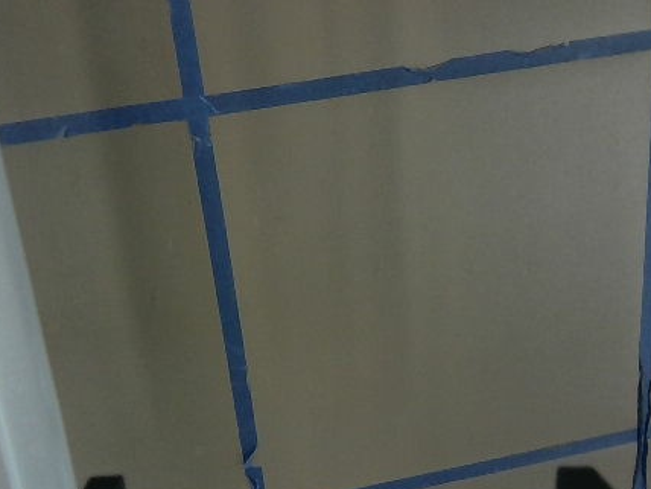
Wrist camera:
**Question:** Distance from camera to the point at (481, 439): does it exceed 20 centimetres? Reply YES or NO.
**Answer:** YES.

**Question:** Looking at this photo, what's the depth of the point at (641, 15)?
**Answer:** 36.2 centimetres.

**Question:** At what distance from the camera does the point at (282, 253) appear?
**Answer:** 36.3 centimetres.

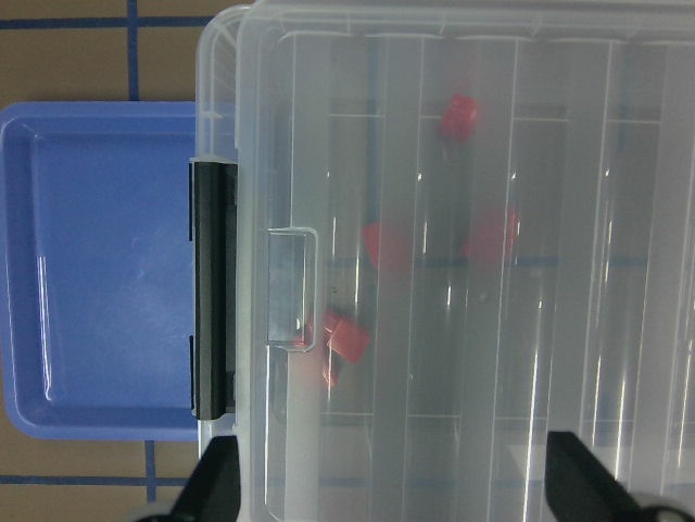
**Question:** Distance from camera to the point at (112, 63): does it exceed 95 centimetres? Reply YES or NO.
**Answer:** NO.

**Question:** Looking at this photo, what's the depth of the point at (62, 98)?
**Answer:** 49.8 centimetres.

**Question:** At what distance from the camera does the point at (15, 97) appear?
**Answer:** 49.9 centimetres.

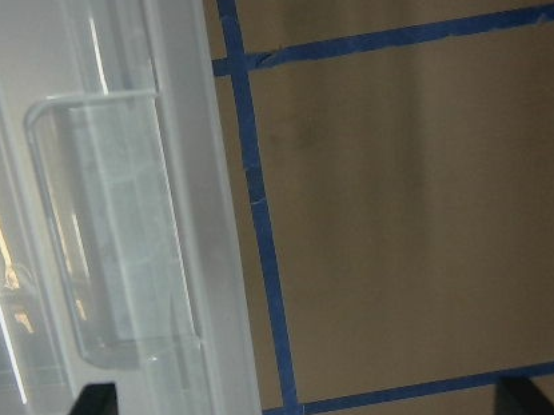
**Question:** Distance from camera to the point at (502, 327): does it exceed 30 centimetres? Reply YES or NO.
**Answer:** YES.

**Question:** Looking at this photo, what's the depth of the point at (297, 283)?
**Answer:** 39.9 centimetres.

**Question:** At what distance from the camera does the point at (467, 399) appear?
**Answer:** 44.3 centimetres.

